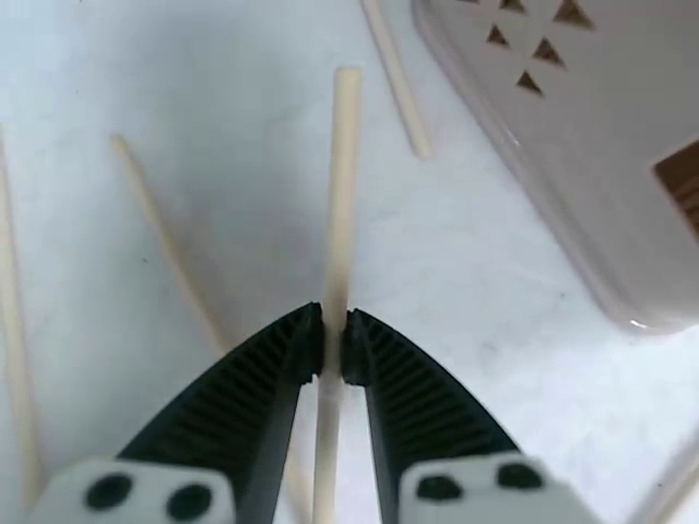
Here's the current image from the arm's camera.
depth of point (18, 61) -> Maybe 18.5 cm.
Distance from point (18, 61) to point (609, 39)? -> Roughly 20.1 cm.
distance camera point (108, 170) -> 17.7 cm or so.
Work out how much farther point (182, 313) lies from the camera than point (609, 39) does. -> Around 7.2 cm, I think.
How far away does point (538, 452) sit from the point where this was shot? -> The depth is 15.6 cm.
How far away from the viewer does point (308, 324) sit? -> I'd say 12.7 cm.
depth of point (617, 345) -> 15.9 cm.
